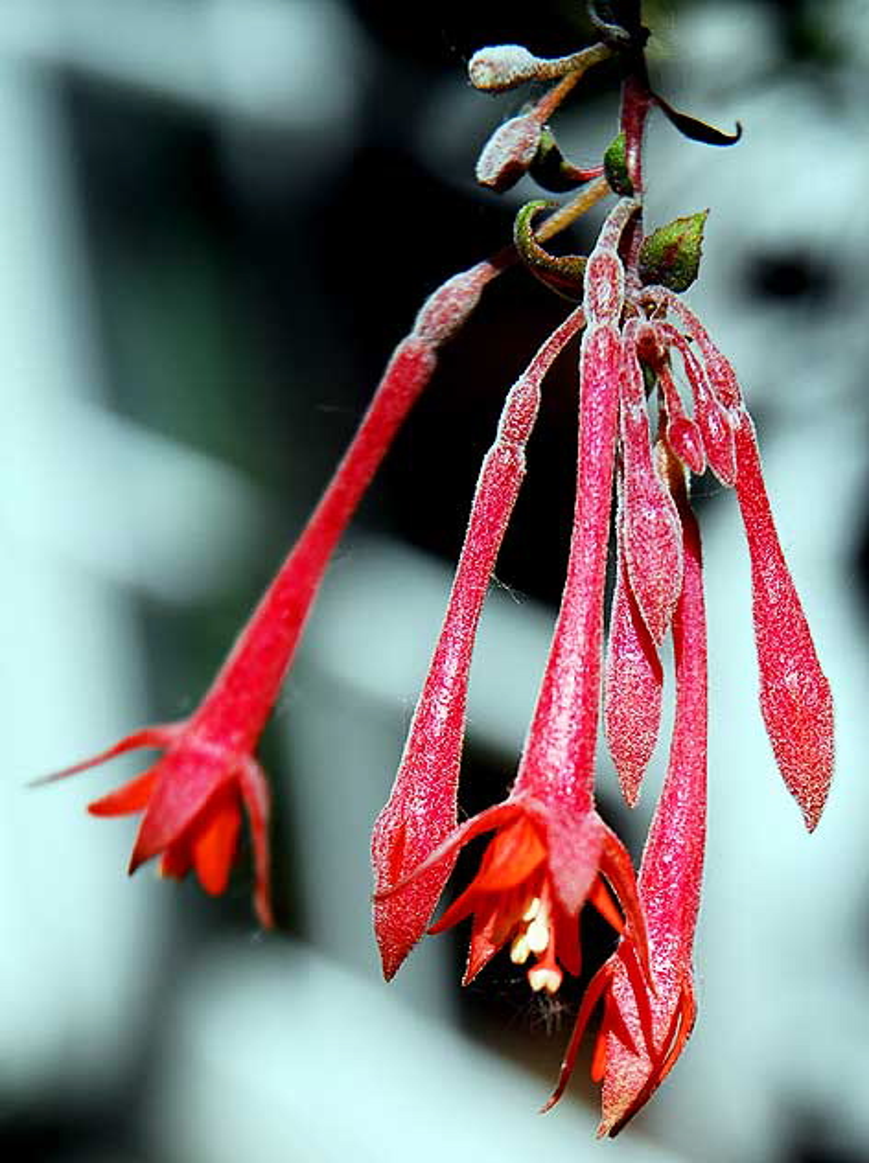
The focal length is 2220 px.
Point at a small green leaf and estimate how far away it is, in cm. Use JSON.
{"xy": [545, 262], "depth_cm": 18.4}
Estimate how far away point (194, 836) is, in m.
0.201
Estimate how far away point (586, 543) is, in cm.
17.9
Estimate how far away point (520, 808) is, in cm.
17.6
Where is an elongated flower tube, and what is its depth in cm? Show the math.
Location: (566, 716)
Opposite edges: (532, 987), (626, 203)
Apparent size = sqrt((626 - 532)**2 + (987 - 203)**2) = 790 px
True size ~ 6.3 cm
Depth = focal length * true size / apparent size = 2220 * 6.3 / 790 = 17.7 cm
